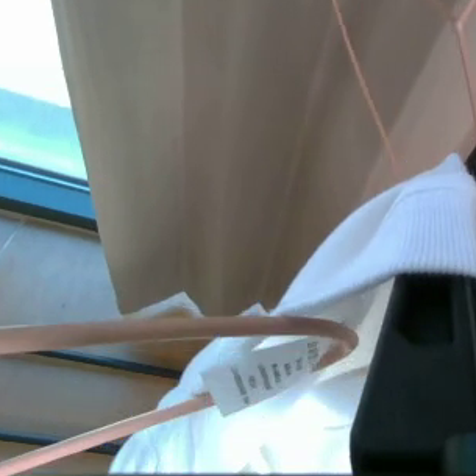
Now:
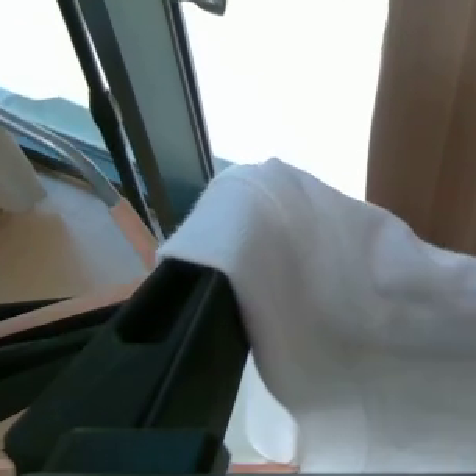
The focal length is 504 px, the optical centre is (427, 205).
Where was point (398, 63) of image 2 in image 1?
out of view
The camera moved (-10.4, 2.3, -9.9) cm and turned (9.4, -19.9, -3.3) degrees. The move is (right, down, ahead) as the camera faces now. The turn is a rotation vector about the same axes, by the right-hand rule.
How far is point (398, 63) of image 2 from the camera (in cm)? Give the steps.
Same point in image 1: out of view, so can't triangulate
Depth ≈ 74.0 cm
